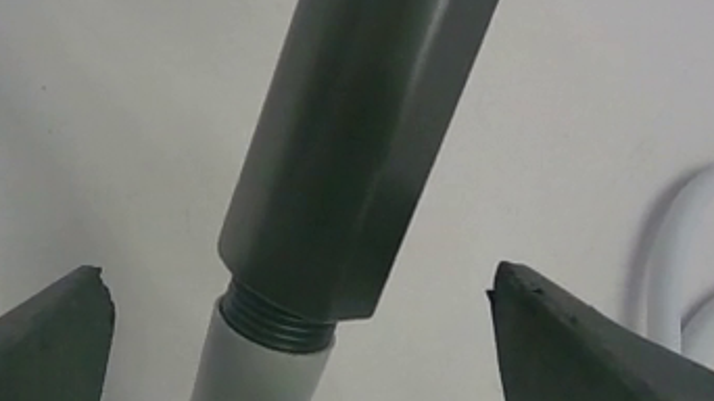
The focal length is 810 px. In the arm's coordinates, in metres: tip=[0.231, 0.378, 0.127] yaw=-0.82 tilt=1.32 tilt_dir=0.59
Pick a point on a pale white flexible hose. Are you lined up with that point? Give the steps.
Pale white flexible hose: pixel (251, 389)
Spot straight below the gripper: (298, 266)
Error right in the image: about -0.008 m
Error up in the image: about -0.022 m
Image right, in the arm's axes = (cos(yaw), sin(yaw)) = (cos(-0.82), sin(-0.82)) = (0.682, -0.731)
Image up, in the arm's axes = (-sin(yaw), cos(yaw)) = (0.731, 0.682)
Move = error right * image right + error up * image up = -0.008 * (0.682, -0.731) + (-0.022) * (0.731, 0.682) = (-0.022, -0.009) m
Target = tip + move = (0.231, 0.378) + (-0.022, -0.009) = (0.209, 0.369) m
Length of the move = sqrt((-0.022)^2 + (-0.009)^2) = 0.024 m
Lined up (within 0.02 m)? 0.024 >= 0.02, so no
